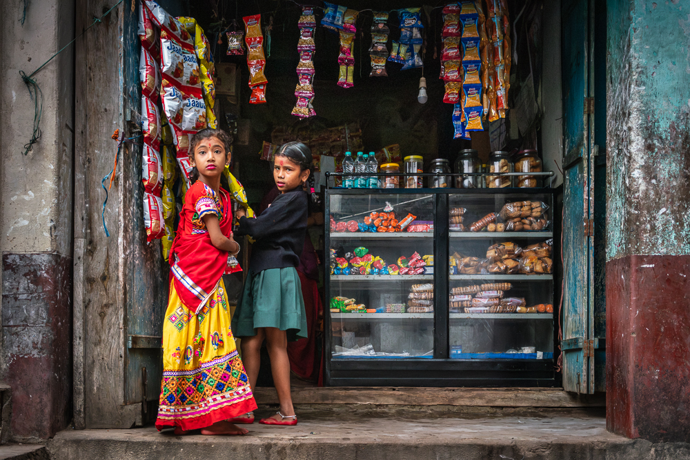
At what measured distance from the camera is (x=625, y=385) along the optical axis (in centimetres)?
302

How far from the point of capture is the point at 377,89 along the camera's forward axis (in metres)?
5.73

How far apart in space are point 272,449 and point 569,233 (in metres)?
2.61

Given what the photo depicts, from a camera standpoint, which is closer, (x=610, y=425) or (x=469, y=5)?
(x=610, y=425)

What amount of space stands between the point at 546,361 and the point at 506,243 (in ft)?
3.36

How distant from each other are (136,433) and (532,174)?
3.46 metres

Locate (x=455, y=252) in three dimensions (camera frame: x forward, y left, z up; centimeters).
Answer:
(492, -97, -19)

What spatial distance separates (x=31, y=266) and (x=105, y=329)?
1.77 feet

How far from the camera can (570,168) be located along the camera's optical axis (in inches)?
162

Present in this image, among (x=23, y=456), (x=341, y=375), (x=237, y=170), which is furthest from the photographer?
(x=237, y=170)

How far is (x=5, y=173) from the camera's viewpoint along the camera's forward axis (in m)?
3.18

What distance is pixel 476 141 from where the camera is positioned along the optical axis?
17.8 feet

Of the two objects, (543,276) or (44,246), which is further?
(543,276)

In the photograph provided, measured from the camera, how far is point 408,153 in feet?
18.6

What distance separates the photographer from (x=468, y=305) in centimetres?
464

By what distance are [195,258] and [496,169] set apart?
2774 millimetres

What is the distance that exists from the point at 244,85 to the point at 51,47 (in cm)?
237

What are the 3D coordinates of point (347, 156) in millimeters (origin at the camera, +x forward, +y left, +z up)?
(4949, -21, 649)

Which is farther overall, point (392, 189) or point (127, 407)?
point (392, 189)

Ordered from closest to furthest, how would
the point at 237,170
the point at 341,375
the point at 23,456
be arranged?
the point at 23,456 < the point at 341,375 < the point at 237,170

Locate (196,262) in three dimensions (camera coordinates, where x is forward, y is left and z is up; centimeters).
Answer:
(315, 84, -18)

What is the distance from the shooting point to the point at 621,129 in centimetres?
314

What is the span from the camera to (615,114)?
3.21 m
